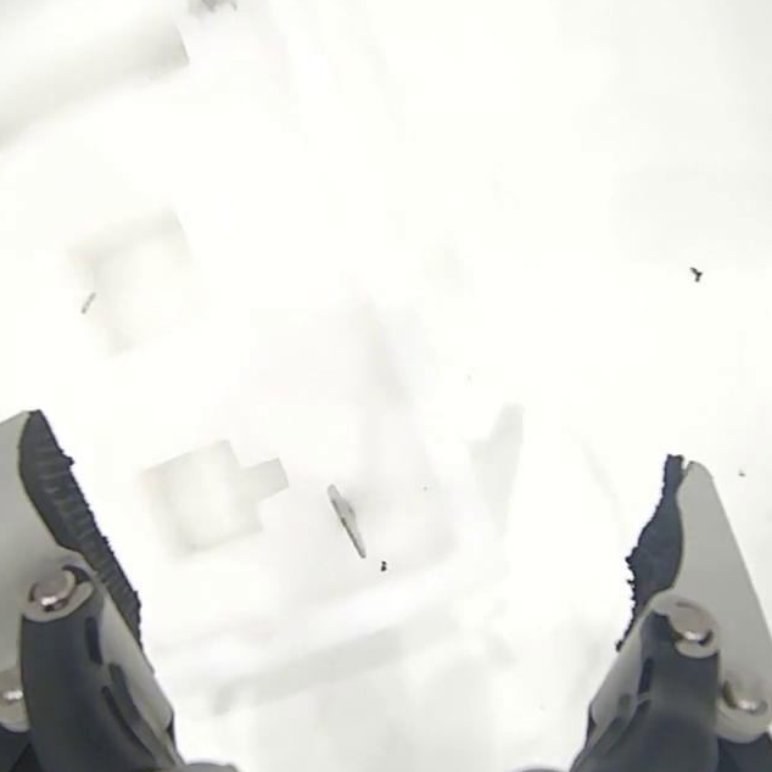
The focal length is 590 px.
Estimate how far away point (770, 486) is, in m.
0.248
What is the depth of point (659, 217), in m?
0.245
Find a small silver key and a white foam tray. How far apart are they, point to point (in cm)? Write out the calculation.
Small silver key: pixel (347, 521), depth ≈ 21.6 cm
White foam tray: pixel (28, 76), depth ≈ 21.5 cm
Offset across the image ≈ 21.0 cm
Depth offset = 21.6 - 21.5 = 0.1 cm
Straight-line distance = √(offset across the image² + depth offset²) = √(21.0² + 0.1²) = 21.0 cm
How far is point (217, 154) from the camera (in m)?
0.211
